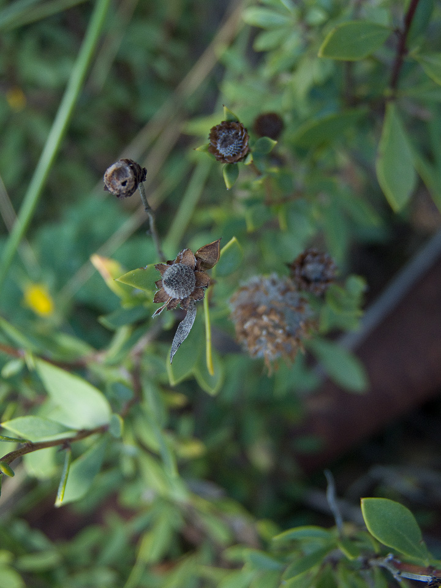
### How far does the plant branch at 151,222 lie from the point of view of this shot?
11.4 cm.

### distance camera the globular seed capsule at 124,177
10.5 cm.

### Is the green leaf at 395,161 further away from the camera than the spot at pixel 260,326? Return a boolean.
True

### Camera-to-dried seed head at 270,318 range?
12.6 cm.

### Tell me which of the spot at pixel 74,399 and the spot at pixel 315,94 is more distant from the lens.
The spot at pixel 315,94.

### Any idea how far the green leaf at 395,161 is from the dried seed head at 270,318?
5.9 cm.

